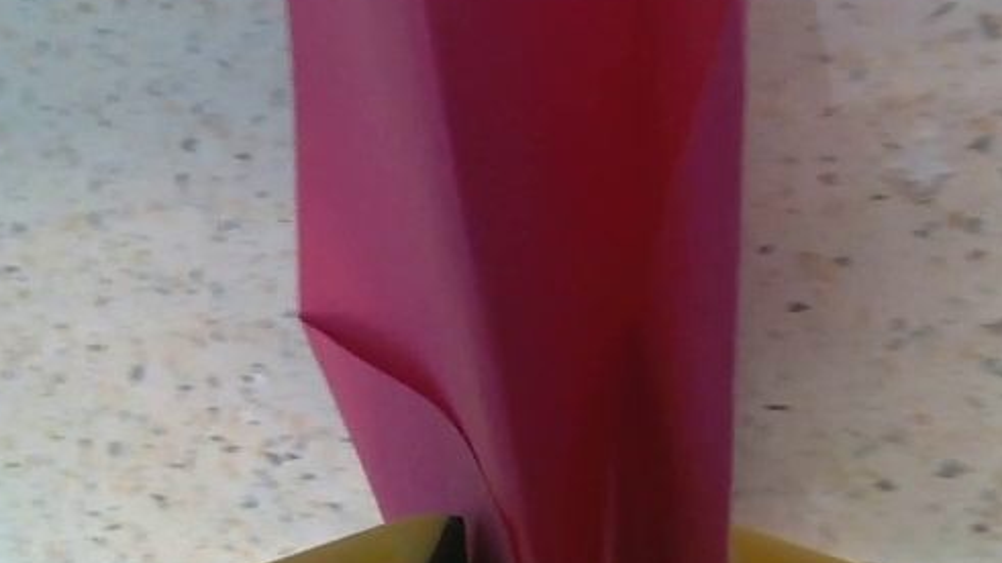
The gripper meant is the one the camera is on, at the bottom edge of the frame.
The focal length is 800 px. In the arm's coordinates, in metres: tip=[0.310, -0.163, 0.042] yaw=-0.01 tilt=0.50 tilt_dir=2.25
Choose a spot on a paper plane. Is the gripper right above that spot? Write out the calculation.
Paper plane: pixel (515, 182)
Going straight down, the gripper lands at: (613, 494)
Gap right in the image ≈ -0.015 m
Gap up in the image ≈ 0.044 m
Image right, in the arm's axes = (cos(yaw), sin(yaw)) = (cos(-0.01), sin(-0.01)) = (1.000, -0.010)
Image up, in the arm's axes = (-sin(yaw), cos(yaw)) = (0.010, 1.000)
Move = gap right · image right + gap up · image up = -0.015 · (1.000, -0.010) + 0.044 · (0.010, 1.000) = (-0.015, 0.044) m
Goal = tip + move = (0.310, -0.163) + (-0.015, 0.044) = (0.295, -0.119) m
Length of the move = √((-0.015)² + 0.044²) = 0.046 m
Lined up (within 0.02 m)? 0.046 ≥ 0.02, so no
